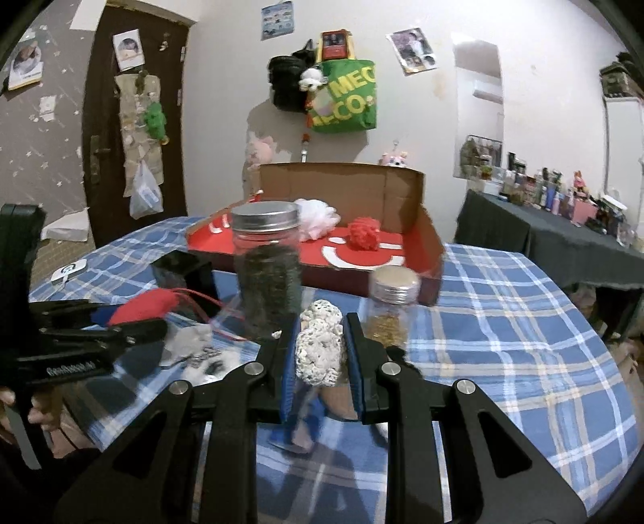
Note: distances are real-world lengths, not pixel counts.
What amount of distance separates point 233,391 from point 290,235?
0.448ft

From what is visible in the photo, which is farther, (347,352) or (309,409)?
(309,409)

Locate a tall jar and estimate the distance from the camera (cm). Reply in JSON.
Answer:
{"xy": [267, 258], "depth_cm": 18.3}

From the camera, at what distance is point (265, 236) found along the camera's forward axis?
0.17m

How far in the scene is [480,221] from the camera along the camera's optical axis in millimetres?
962

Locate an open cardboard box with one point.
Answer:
(426, 241)

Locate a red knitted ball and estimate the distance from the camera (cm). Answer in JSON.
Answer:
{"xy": [364, 236], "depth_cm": 41.0}

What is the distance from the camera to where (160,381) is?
0.16 m

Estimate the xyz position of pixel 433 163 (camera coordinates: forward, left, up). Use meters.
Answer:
(1.155, -0.600, 0.493)

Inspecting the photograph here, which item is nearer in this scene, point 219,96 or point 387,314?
point 387,314

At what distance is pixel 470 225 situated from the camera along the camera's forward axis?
107.8 cm

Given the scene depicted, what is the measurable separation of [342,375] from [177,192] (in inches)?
71.54

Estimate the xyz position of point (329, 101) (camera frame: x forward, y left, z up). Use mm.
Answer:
(992, -42, 719)

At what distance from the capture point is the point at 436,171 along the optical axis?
1167 mm

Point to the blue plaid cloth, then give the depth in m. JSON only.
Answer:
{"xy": [502, 322], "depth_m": 0.235}

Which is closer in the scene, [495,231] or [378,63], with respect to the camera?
[495,231]

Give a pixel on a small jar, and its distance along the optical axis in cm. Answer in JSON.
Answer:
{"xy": [392, 306], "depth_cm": 18.3}

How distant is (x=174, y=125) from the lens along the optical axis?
4.325 ft

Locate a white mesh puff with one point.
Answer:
(317,217)

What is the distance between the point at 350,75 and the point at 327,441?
1.24 metres

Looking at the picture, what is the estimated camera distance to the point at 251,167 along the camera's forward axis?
4.280 feet

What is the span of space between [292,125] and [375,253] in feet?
3.74

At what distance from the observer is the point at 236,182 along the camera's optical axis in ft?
4.86
